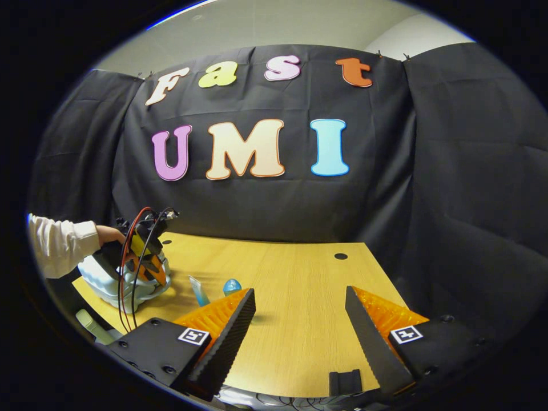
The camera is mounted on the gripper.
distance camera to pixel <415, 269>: 28.8 in
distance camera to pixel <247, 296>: 5.1 in
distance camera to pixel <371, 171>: 30.4 in
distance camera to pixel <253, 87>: 30.9 in
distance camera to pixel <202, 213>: 35.9 in
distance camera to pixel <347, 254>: 28.6 in
